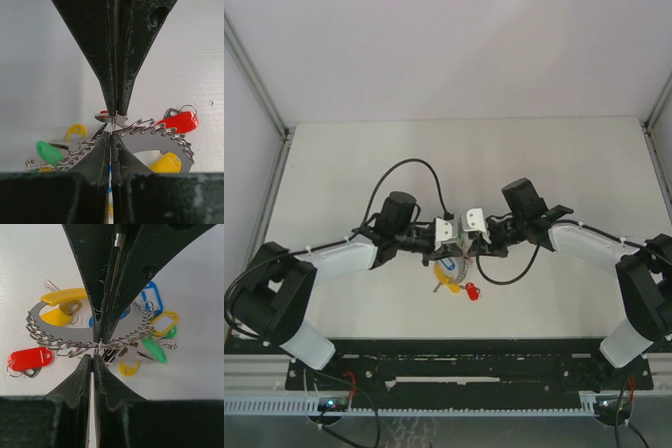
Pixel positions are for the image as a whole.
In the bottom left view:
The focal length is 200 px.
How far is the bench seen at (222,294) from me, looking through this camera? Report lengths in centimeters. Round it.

It's roughly 27 cm from the lens.

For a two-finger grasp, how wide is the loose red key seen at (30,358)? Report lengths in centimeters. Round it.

Something like 2 cm.

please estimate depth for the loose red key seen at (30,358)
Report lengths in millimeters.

Estimated at 222 mm.

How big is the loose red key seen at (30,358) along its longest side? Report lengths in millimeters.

Around 50 mm, longest side.

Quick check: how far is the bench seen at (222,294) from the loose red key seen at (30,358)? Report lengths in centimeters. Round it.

Around 26 cm.

